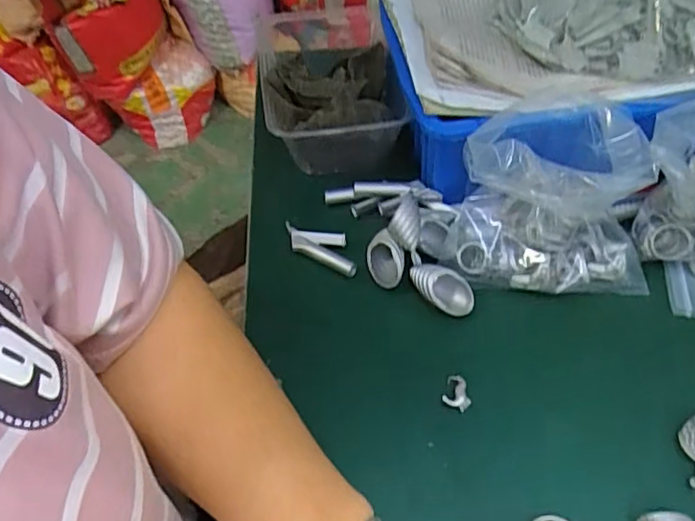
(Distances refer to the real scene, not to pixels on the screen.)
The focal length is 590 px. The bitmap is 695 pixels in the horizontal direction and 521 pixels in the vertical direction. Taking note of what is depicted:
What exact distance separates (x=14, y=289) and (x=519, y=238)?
0.290 metres

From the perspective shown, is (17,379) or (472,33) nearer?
(17,379)

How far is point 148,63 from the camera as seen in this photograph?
6.047ft

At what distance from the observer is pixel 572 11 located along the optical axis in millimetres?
398

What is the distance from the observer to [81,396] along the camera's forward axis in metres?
0.216

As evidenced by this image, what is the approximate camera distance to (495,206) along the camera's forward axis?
398 mm

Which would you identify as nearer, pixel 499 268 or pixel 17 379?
pixel 17 379

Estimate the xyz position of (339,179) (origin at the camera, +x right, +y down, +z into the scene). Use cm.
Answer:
(-0.6, -6.6, 48.0)

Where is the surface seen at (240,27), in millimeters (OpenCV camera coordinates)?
(-352, -771, 1977)

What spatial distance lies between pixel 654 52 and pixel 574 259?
0.148m

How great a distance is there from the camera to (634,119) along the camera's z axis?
1.225 ft

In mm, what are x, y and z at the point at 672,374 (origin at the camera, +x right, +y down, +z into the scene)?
(201, 71, 353)

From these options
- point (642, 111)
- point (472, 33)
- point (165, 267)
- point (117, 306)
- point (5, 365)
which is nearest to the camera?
point (5, 365)

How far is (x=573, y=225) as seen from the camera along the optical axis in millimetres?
380

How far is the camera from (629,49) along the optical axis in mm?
395

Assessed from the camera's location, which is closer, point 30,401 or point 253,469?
point 30,401

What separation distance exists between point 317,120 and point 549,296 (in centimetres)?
20.8

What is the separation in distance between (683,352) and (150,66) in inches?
71.46

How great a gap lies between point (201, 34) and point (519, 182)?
1760mm

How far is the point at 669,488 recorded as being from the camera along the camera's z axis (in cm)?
31.8

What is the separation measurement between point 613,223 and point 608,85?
0.318 ft

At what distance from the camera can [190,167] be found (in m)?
1.740

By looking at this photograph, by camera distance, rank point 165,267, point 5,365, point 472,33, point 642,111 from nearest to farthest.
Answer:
point 5,365
point 165,267
point 642,111
point 472,33
